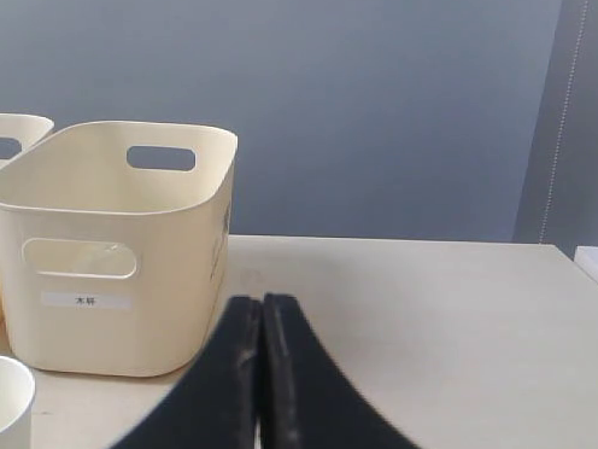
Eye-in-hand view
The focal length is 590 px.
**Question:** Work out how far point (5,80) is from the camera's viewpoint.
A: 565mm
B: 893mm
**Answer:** B

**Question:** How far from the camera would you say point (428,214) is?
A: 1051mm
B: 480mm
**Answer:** A

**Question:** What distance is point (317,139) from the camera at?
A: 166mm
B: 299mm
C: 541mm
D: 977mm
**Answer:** D

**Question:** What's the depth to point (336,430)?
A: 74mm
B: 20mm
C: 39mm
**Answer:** A

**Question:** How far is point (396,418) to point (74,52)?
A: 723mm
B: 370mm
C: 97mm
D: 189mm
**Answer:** A

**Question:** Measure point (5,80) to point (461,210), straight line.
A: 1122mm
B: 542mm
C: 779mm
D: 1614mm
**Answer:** C

